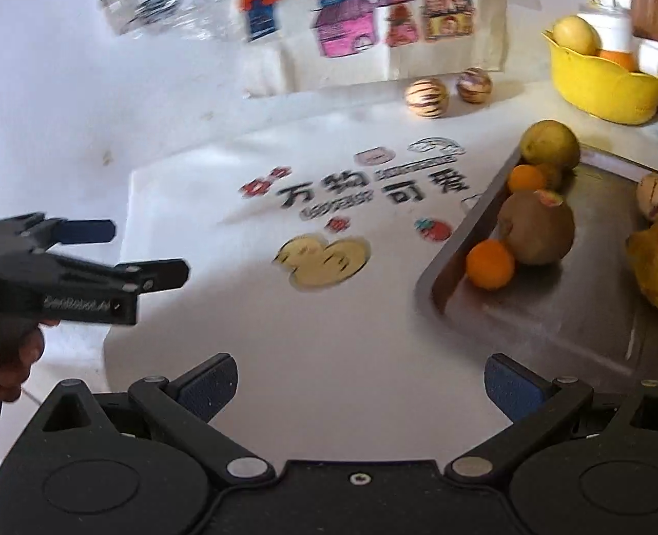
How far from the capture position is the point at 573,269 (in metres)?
0.253

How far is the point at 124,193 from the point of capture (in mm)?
470

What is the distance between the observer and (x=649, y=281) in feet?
0.655

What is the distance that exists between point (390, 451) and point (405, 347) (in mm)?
68

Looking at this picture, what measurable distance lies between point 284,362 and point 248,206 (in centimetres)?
17.5

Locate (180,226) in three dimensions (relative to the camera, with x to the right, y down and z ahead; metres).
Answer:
(-0.146, -0.039, 0.355)

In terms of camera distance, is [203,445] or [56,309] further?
[56,309]

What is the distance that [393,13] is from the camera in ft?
1.277

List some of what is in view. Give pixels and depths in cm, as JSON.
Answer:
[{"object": "yellow-green fruit", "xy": [549, 145], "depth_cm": 30.4}, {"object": "white cloth", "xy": [356, 322], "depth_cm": 25.4}, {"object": "brown round fruit", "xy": [536, 229], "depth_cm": 23.3}, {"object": "yellow bowl", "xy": [608, 83], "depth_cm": 34.2}, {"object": "grey metal tray", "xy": [587, 322], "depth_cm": 22.0}]

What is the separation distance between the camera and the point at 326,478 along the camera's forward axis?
0.053m

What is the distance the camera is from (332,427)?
0.207 metres

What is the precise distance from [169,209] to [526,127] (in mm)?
426

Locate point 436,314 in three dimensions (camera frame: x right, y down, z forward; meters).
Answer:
(0.067, 0.030, 0.233)

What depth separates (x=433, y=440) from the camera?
7.51 inches

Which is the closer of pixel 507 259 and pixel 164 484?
pixel 164 484

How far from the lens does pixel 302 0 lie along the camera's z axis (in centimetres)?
36.2

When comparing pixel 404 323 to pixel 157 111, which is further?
pixel 157 111

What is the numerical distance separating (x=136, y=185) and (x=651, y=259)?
525 millimetres
